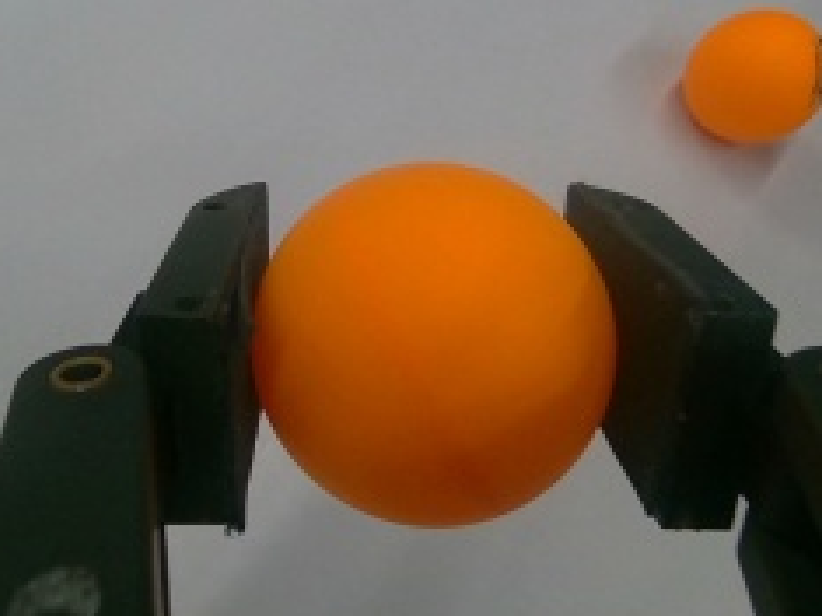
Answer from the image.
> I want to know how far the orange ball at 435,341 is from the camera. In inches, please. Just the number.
3.1
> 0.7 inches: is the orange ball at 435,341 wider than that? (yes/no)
yes
